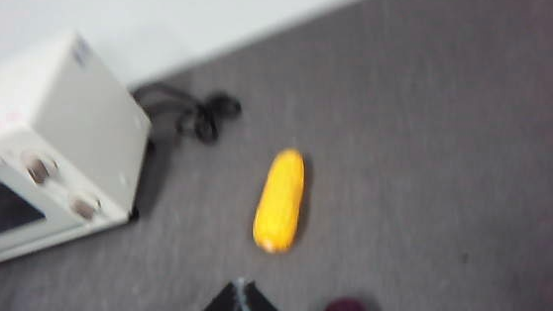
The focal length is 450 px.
Input: Which way is the yellow fruit at [278, 207], left or right of the gripper jaws?
Output: Right.
Input: How far does the TCP still need to travel forward to reach the level of the yellow fruit at [278, 207]?
Output: 319 mm.
